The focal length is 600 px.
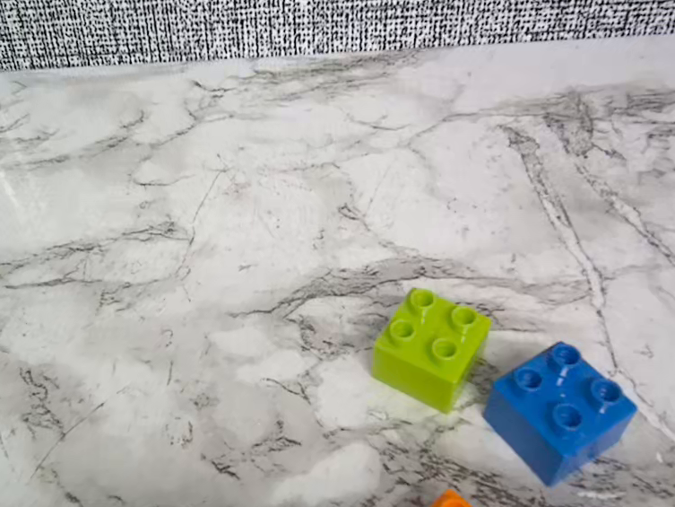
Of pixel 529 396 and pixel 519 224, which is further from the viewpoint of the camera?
pixel 519 224

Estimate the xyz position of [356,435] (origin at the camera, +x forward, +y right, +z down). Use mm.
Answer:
(209, 6, 61)

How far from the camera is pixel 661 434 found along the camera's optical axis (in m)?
0.214

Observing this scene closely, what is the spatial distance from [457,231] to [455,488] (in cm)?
11.5

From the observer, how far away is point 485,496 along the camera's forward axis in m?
0.197

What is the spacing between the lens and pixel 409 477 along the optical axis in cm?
20.0

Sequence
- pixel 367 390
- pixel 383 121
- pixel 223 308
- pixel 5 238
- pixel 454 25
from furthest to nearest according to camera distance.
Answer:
pixel 454 25
pixel 383 121
pixel 5 238
pixel 223 308
pixel 367 390

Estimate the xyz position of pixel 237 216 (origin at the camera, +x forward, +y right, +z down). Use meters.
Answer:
(0.287, -0.049, -0.015)

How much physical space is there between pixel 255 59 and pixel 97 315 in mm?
218

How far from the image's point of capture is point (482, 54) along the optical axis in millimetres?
397

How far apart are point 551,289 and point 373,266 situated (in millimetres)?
70

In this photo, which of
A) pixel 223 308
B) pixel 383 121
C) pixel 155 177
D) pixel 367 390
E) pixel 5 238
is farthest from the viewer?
pixel 383 121

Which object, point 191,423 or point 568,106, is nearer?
point 191,423

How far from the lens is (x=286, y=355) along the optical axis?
231 mm

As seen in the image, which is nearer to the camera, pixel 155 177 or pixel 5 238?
pixel 5 238

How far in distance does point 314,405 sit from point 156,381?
0.201ft

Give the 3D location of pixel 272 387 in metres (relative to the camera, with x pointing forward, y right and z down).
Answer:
(0.221, -0.025, 0.048)

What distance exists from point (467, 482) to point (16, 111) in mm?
335

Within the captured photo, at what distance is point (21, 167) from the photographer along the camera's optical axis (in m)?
0.321

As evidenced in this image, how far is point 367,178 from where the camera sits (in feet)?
1.009

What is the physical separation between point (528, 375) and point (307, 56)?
0.264 metres

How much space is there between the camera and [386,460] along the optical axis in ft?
0.666

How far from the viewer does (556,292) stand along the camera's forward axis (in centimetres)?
25.6
